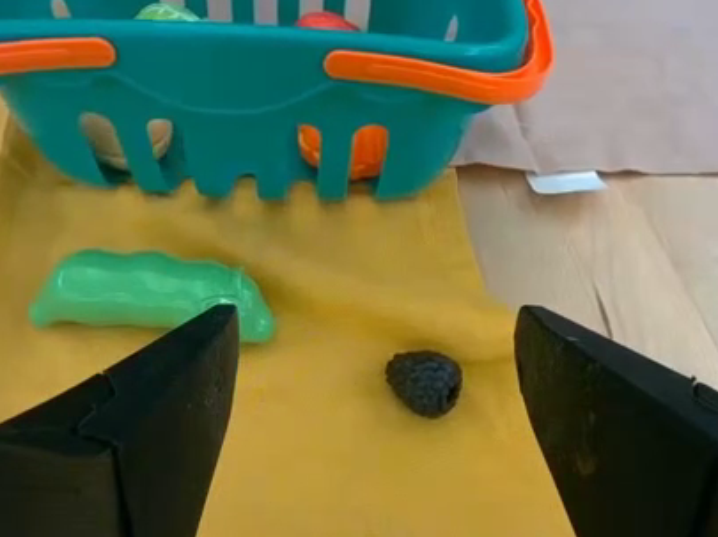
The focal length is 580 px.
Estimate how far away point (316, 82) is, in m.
0.188
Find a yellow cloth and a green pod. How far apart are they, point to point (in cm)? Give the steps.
Yellow cloth: at (344, 472), depth ≈ 19.6 cm
Green pod: at (142, 287), depth ≈ 21.2 cm
Gap across the image ≈ 9.6 cm
Depth gap = 21.2 - 19.6 = 1.6 cm
Total distance = √(gap across the image² + depth gap²) = √(9.6² + 1.6²) = 9.7 cm
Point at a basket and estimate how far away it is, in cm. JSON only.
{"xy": [245, 82], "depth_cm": 18.7}
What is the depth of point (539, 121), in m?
0.319
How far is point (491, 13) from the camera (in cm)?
22.9
